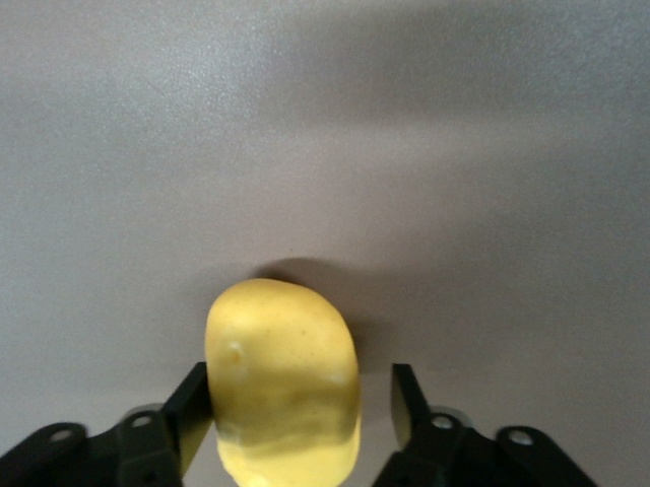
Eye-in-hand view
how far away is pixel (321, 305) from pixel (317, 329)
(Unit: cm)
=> ~1.0 cm
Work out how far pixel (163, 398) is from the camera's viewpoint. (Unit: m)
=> Somewhere near 0.186 m.
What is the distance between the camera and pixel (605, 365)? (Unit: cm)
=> Roughly 15.1 cm from the viewpoint.
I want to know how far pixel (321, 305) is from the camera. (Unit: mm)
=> 140 mm or so.
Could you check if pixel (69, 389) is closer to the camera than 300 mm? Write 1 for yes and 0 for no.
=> 1
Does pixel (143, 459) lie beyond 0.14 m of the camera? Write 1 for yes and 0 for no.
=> 0
